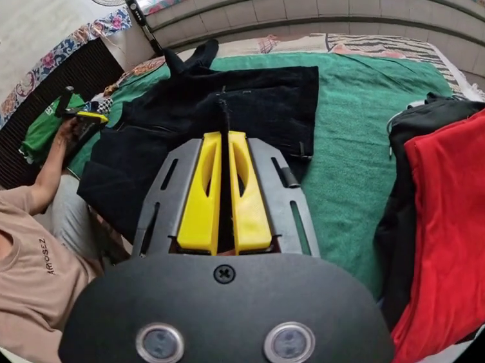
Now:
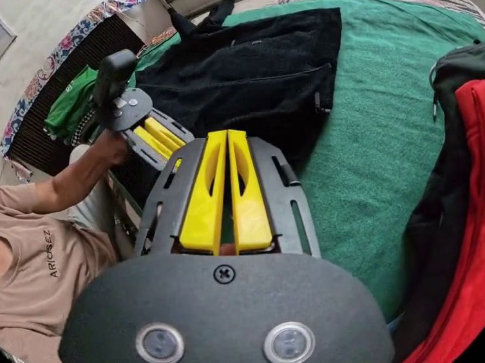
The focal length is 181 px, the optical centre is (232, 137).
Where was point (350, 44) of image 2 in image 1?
[325, 99]
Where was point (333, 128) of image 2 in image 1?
[315, 169]
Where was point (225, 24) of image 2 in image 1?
[213, 67]
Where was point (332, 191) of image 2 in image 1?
[318, 216]
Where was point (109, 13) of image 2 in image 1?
[93, 35]
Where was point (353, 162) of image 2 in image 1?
[330, 194]
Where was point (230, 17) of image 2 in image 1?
[217, 60]
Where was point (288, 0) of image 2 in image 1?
[269, 49]
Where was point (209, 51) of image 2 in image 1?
[200, 94]
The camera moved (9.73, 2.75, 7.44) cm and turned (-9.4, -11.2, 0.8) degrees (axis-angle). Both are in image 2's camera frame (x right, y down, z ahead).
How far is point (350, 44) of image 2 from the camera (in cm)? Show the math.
Same point in image 1: (325, 99)
Lens distortion: too large to triangulate
Depth by eye ≈ 38.4 cm
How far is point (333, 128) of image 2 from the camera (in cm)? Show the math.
Same point in image 1: (315, 169)
Lens distortion: too large to triangulate
Depth by eye ≈ 31.2 cm
